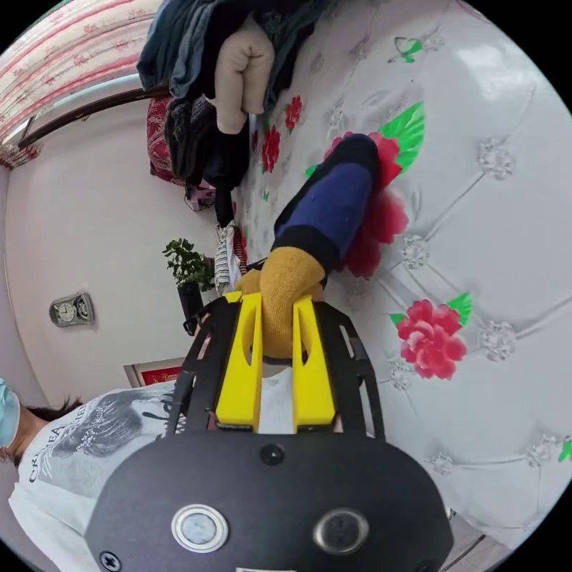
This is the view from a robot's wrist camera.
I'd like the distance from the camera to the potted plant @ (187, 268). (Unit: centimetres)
About 127 centimetres.
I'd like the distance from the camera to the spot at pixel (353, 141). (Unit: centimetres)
About 19 centimetres.
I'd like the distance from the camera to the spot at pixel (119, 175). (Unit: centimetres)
About 126 centimetres.
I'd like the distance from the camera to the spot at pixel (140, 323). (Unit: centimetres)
About 152 centimetres.
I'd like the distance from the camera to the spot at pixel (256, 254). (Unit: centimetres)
About 77 centimetres.
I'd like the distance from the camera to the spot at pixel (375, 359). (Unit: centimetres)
About 23 centimetres.
